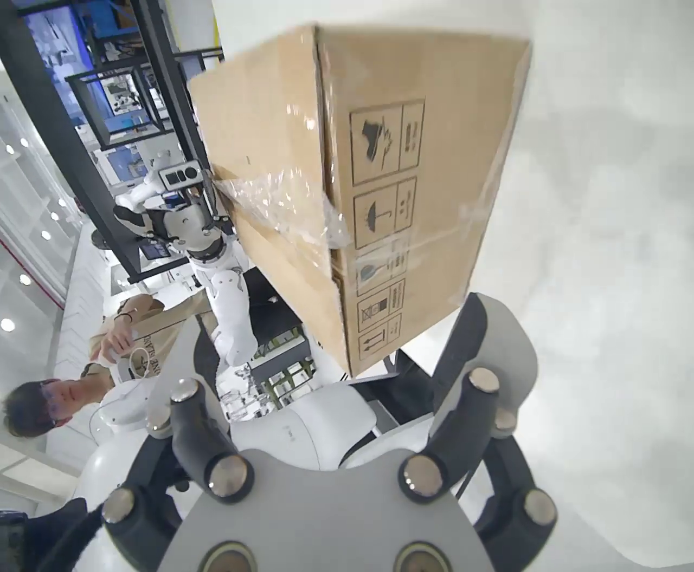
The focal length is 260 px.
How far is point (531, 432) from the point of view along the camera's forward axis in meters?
0.303

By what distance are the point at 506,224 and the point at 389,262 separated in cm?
12.5

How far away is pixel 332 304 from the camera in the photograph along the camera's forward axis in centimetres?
19.8

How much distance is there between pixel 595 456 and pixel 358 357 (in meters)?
0.264

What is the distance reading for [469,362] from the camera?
7.9 cm

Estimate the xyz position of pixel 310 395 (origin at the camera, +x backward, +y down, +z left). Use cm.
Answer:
(-65.4, 28.4, 7.9)

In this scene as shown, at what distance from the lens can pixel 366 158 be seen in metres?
0.132

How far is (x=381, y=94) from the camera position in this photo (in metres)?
0.118

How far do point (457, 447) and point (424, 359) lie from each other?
39.9cm

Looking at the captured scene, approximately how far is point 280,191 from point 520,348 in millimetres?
170

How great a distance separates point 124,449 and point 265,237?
0.451 m

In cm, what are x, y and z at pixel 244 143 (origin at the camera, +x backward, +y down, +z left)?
(-21.0, -11.4, 8.0)

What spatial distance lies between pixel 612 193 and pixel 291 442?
1.996 feet

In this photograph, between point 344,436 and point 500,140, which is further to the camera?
point 344,436

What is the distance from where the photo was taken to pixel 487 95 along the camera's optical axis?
0.516 ft

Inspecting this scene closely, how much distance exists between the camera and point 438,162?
0.538ft

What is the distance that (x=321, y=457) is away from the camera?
1.801 ft

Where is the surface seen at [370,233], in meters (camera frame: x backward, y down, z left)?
(-0.163, -0.030, -0.017)

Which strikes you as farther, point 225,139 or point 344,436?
point 344,436

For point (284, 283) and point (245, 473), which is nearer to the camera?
point (245, 473)

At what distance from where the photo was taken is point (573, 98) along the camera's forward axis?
150 millimetres

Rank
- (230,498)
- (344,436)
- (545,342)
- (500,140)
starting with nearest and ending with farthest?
1. (230,498)
2. (500,140)
3. (545,342)
4. (344,436)

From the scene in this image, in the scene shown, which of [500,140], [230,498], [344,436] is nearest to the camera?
[230,498]
